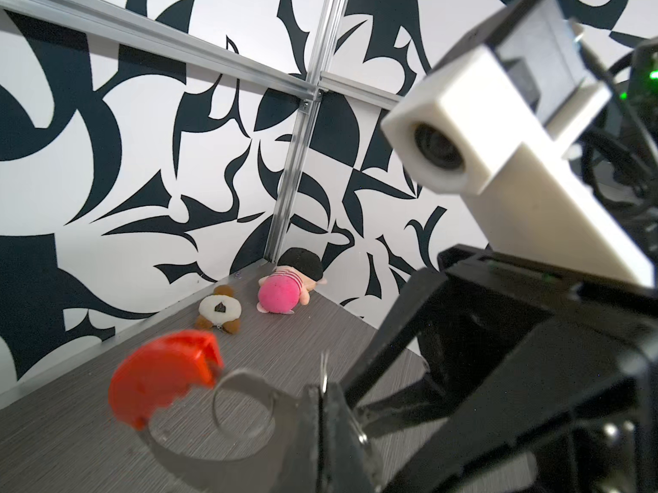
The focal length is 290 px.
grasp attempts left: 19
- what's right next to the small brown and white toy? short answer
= A pink plush with black hair
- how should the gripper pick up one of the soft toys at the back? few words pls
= Gently, around its body
- Please tell me the depth of the spot at pixel (x=232, y=296) as seen from the camera. [centimeters]
= 57.9
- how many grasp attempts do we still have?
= There are 19 grasp attempts left.
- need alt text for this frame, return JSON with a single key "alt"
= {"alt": "Robot wrist view of two soft toys on a dark grey floor, by walls with a black and white abstract pattern"}
- Estimate depth: the pink plush toy @ (x=280, y=295). [centimeters]
= 59.7
- What's the depth of the spot at pixel (x=306, y=268) in this frame? [centimeters]
= 67.1
- Based on this photo, what's the distance between the spot at pixel (x=614, y=295) and the pink plush toy @ (x=280, y=295)? [centimeters]
= 54.7
